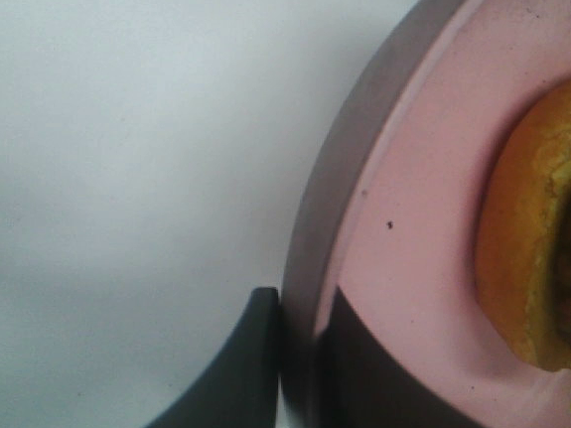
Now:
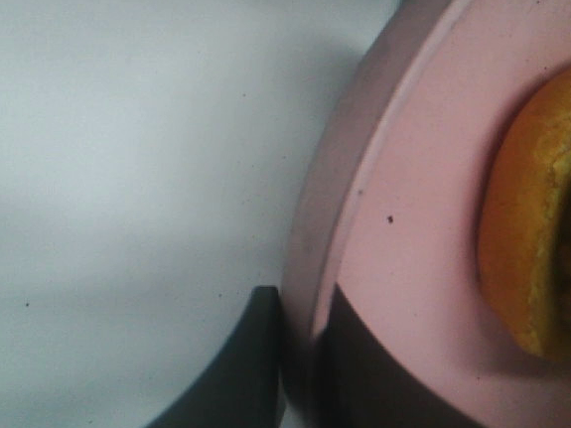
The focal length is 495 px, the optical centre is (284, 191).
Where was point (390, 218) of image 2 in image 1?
moved
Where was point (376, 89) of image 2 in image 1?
moved
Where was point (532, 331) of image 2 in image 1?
moved
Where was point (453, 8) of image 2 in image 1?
moved
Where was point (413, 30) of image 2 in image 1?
moved
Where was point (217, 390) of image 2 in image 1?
on the gripper
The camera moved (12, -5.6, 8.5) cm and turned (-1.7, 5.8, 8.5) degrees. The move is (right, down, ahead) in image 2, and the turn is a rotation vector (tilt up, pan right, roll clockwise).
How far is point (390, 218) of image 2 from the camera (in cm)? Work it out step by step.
In image 1: it moved, so can't triangulate
Estimated depth ≈ 12.8 cm
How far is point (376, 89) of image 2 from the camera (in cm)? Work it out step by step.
In image 1: it moved, so can't triangulate
Estimated depth ≈ 8.9 cm
